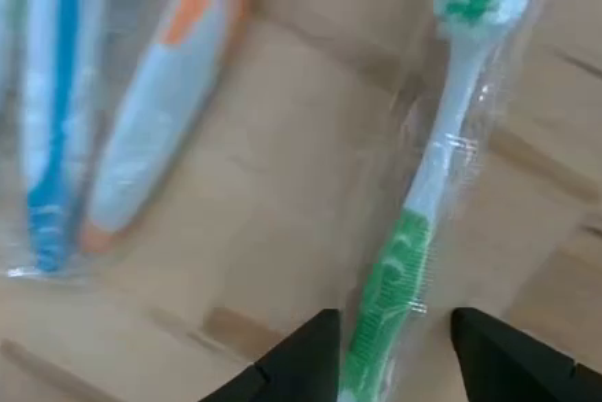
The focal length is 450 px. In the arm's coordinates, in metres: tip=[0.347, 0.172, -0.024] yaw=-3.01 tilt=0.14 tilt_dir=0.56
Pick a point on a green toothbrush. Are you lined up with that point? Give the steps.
Green toothbrush: at (390, 287)
Going straight down, the gripper lands at: (408, 322)
Gap right in the picture ≈ -0.005 m
Gap up in the picture ≈ 0.019 m
Picture right, in the arm's axes = (cos(yaw), sin(yaw)) = (cos(-3.01), sin(-3.01)) = (-0.991, -0.131)
Picture up, in the arm's axes = (-sin(yaw), cos(yaw)) = (0.131, -0.991)
Move = gap right × picture right + gap up × picture up = -0.005 × (-0.991, -0.131) + 0.019 × (0.131, -0.991) = (0.007, -0.018) m
Target = tip + move = (0.347, 0.172) + (0.007, -0.018) = (0.354, 0.154) m
Distance to move = √(0.007² + (-0.018)²) = 0.019 m
Lined up (within 0.02 m)? 0.019 < 0.02, so yes
